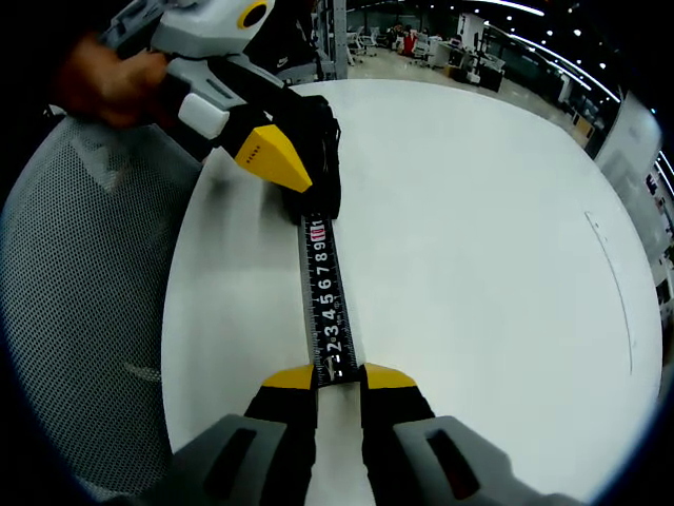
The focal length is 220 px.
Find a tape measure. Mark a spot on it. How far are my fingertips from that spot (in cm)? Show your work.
Where the fingertips would meet: pixel (346, 362), depth ~ 12.5 cm
Tape measure: pixel (326, 313), depth ~ 13.0 cm
Forward = object depth - fingertip depth = 13.0 - 12.5 = 0.5 cm
Right of the fingertips ~ -1.2 cm
Down from the fingertips ~ -3.0 cm
Straight-line distance = sqrt(forward**2 + right**2 + down**2) = sqrt(0.5**2 + (-1.2)**2 + (-3.0)**2) = 3.3 cm
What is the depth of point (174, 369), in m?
0.123
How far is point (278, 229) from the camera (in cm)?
18.0
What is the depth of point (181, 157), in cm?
21.6
